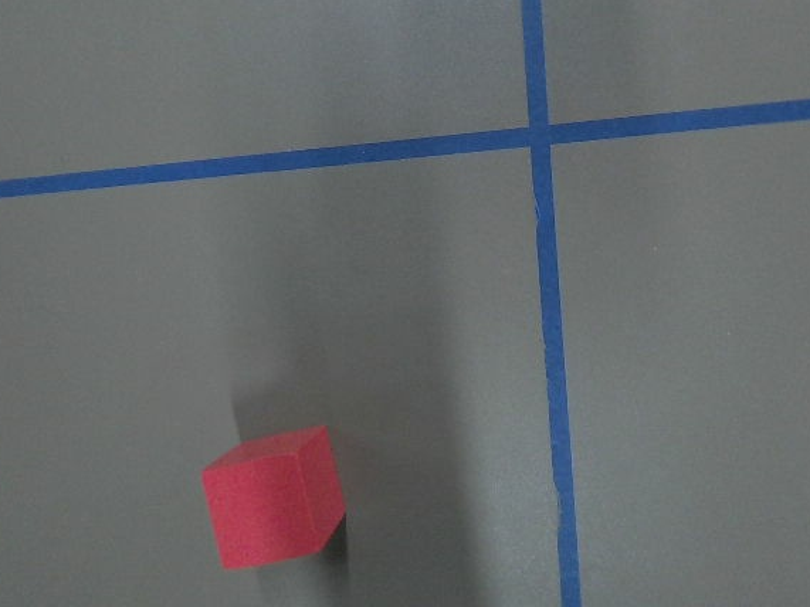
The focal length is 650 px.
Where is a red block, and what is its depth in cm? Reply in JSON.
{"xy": [273, 489], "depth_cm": 31.0}
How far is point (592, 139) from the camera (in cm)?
33.7
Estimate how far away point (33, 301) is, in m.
0.383
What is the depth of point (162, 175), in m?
0.368
